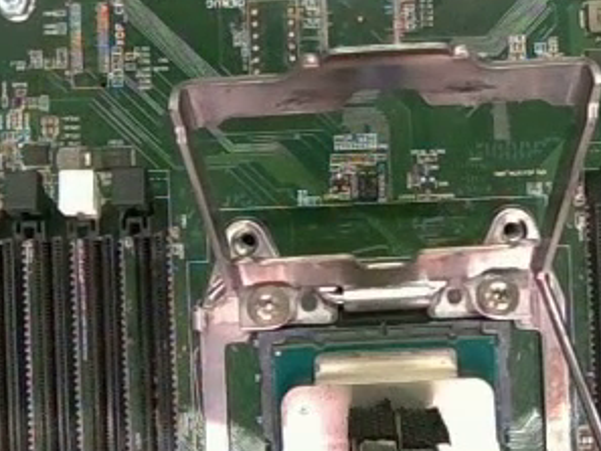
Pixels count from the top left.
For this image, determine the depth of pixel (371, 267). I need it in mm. 166
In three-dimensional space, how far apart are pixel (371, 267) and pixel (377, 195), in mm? 15
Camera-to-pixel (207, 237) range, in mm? 170
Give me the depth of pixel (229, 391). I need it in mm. 172
